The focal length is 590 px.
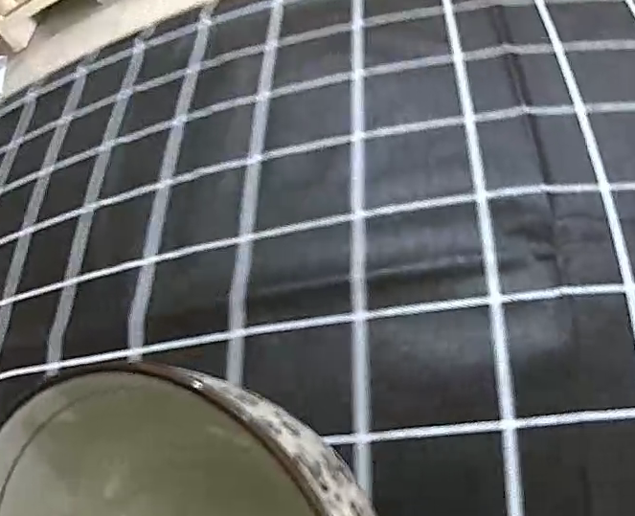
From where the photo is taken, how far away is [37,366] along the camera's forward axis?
28.6 centimetres

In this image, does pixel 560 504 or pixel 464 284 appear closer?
pixel 560 504

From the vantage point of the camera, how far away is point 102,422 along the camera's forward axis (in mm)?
134

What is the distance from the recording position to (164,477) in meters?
0.138

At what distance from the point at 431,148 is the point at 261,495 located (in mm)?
187

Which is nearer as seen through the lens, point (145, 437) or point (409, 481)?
point (145, 437)

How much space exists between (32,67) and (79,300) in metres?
1.502

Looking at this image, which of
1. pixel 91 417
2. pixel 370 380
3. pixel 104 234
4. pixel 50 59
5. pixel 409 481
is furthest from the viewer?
pixel 50 59

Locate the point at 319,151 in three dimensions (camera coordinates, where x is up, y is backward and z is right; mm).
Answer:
(54, -291, 0)

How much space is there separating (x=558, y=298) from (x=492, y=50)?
0.153 metres

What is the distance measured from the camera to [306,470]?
0.300 ft

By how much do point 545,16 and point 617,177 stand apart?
124 millimetres

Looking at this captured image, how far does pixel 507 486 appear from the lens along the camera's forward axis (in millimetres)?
182

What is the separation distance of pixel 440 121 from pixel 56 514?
0.766 feet

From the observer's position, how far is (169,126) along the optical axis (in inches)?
13.62

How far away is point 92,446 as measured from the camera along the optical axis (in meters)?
0.135

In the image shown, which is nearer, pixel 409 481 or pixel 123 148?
pixel 409 481

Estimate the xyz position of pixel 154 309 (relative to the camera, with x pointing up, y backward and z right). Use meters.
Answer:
(-0.022, -0.275, -0.078)

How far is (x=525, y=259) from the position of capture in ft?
0.738

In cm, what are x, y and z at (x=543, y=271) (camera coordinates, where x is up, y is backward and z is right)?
(-0.3, -22.0, 8.8)

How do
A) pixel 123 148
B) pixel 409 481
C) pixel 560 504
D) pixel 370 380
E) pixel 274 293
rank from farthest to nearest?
pixel 123 148, pixel 274 293, pixel 370 380, pixel 409 481, pixel 560 504

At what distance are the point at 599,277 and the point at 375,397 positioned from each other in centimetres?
10.0

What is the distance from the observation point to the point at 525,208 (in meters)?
0.237
